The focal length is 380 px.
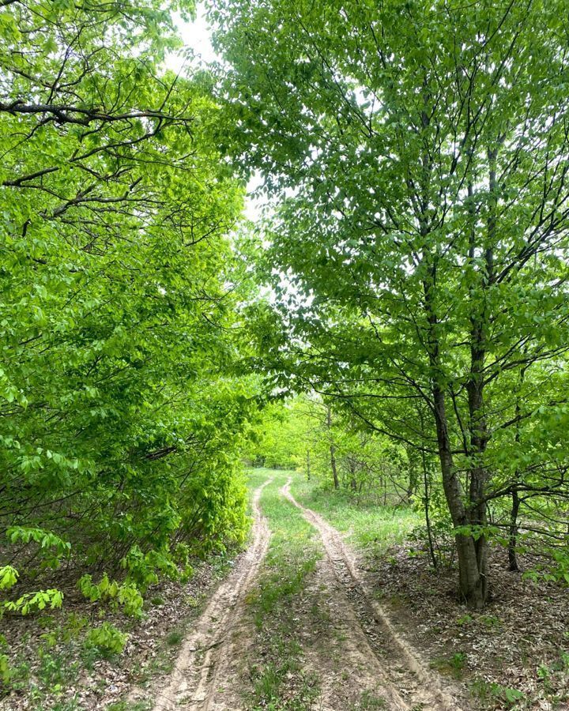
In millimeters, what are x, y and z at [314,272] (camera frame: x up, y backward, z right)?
(1279, -5895, 455)

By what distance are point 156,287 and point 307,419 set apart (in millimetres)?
22965

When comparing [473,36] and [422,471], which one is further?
[422,471]

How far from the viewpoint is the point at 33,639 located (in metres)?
6.25

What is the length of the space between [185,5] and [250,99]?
2508mm

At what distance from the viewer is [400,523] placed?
571 inches

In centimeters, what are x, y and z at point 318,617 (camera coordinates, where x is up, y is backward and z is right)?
(-510, -747, 65)

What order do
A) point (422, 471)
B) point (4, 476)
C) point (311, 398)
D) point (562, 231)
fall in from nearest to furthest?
1. point (4, 476)
2. point (562, 231)
3. point (422, 471)
4. point (311, 398)

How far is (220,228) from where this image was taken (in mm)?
8805

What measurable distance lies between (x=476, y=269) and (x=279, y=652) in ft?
22.4

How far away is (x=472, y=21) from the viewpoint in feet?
15.8

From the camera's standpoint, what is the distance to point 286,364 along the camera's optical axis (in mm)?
6645

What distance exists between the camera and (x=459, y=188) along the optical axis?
5711 mm

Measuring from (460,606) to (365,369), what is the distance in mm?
4541

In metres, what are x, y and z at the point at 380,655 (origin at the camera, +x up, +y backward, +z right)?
(-4.71, -6.03, 1.51)

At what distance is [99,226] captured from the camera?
7.55 m

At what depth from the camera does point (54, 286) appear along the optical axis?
14.7 feet

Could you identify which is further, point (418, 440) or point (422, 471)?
point (422, 471)

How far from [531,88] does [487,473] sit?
6163mm

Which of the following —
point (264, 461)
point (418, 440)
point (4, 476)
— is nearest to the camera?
point (4, 476)

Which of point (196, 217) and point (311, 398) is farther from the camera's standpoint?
point (311, 398)

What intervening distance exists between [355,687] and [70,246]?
7294 millimetres

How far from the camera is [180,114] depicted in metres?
6.56
